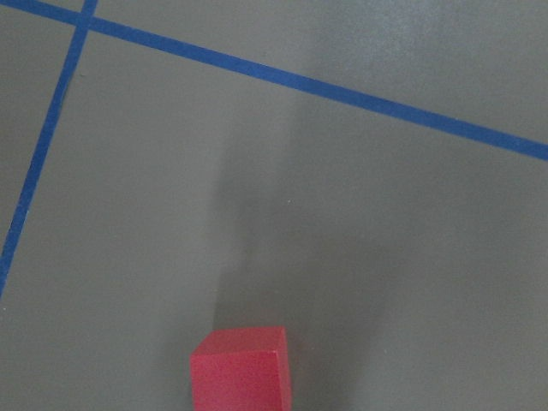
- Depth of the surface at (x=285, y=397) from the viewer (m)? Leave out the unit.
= 0.234
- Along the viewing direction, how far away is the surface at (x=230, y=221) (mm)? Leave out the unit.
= 272
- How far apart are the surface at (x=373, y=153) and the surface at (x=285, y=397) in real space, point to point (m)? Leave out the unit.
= 0.163
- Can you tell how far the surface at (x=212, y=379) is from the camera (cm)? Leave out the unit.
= 22.0
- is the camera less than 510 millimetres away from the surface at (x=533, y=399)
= yes
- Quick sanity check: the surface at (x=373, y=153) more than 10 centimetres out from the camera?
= yes
